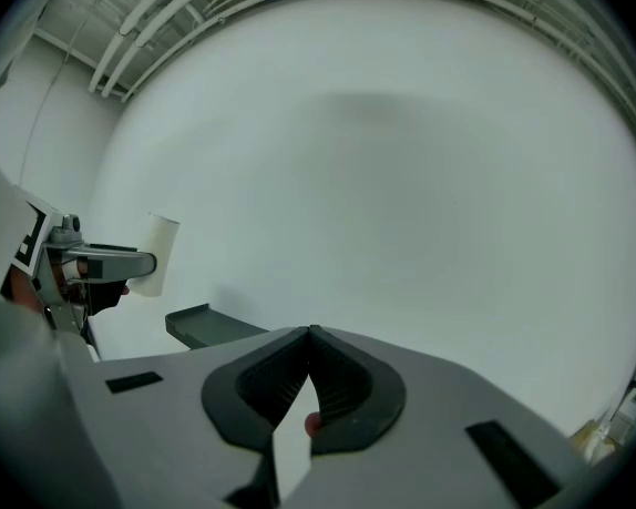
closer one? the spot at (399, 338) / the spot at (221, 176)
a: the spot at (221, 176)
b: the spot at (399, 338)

b

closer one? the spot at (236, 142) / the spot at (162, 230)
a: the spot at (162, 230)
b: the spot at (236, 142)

a

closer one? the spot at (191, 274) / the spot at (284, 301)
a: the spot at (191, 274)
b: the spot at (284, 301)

b

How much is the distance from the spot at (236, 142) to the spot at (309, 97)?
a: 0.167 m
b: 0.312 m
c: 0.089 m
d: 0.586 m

a

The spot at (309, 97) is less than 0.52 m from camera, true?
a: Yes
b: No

a

